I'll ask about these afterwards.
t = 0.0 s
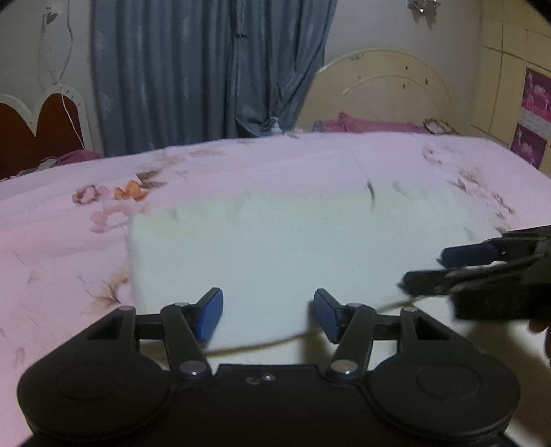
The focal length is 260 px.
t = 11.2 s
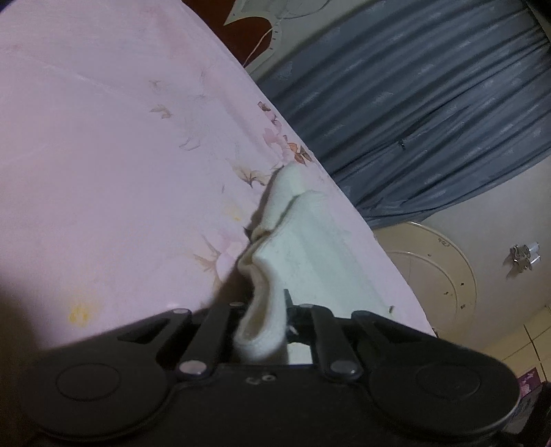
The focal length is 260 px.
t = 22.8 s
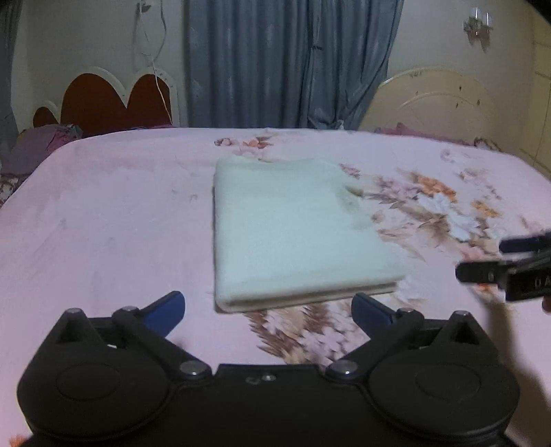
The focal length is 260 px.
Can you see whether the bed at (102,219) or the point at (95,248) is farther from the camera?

bed at (102,219)

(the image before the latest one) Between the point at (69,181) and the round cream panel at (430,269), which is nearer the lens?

point at (69,181)

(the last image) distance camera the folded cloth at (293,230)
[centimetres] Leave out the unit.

29.6

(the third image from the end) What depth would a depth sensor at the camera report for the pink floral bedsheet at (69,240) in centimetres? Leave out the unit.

20.5

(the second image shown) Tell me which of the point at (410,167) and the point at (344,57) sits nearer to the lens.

point at (344,57)

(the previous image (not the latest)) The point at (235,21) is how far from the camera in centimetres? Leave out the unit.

120.3

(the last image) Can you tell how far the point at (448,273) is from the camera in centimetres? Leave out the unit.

24.6

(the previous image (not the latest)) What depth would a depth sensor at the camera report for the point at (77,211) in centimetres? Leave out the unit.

8.5

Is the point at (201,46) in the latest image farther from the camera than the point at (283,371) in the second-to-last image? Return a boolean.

true

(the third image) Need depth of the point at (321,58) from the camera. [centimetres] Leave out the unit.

135.7

